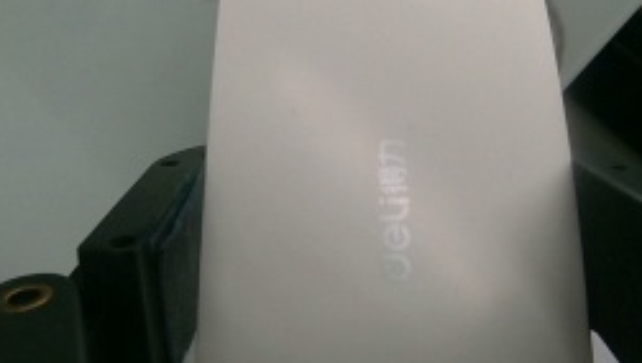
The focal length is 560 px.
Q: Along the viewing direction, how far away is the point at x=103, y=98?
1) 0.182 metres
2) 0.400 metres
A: 1
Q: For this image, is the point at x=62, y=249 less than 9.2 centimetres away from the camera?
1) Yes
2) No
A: 2
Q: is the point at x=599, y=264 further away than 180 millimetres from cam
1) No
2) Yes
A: 1
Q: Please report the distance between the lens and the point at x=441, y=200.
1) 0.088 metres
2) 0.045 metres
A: 1
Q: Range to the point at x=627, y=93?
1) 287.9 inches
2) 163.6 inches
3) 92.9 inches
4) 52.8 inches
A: 4
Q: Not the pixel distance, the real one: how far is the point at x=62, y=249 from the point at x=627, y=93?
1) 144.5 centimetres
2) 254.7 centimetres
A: 1
